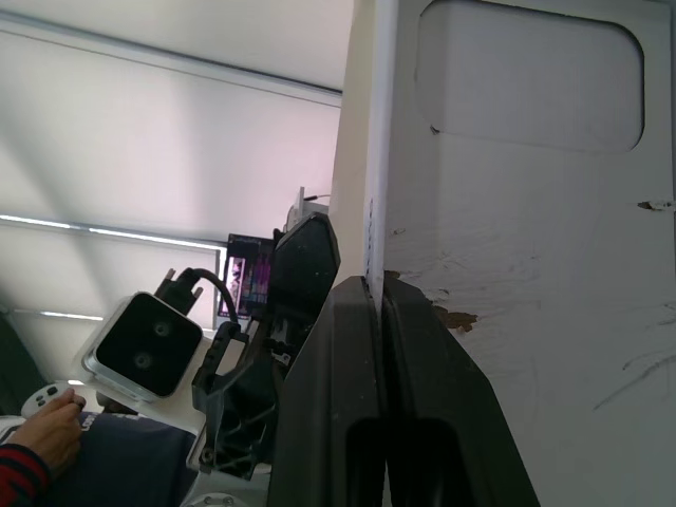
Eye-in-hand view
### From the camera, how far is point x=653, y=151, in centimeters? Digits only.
14.8

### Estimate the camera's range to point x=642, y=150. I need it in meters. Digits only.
0.148

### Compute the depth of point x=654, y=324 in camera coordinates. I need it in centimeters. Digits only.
13.3

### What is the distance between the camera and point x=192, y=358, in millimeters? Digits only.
215

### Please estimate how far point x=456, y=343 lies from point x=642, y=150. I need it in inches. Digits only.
5.1

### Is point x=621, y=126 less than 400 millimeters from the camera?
yes

